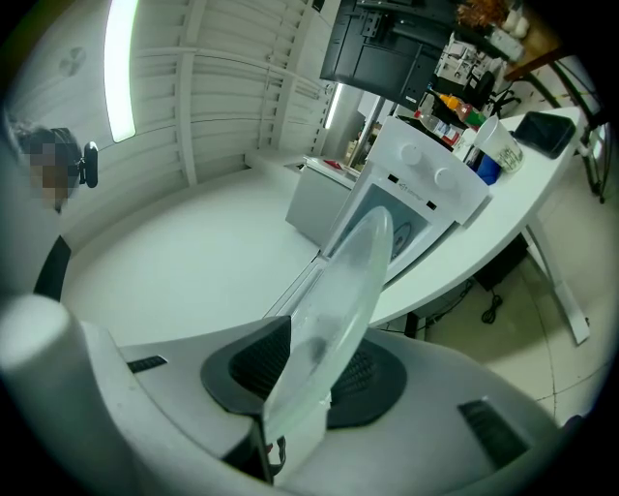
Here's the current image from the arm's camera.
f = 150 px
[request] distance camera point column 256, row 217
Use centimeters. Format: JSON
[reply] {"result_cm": 132.4}
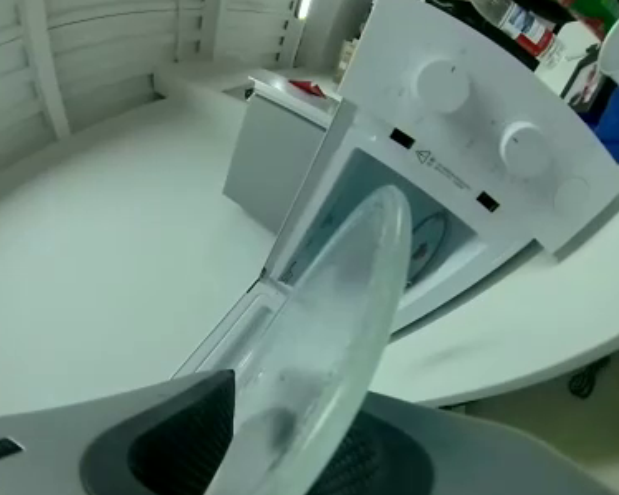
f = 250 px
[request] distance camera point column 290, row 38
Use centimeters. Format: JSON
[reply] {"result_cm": 271.9}
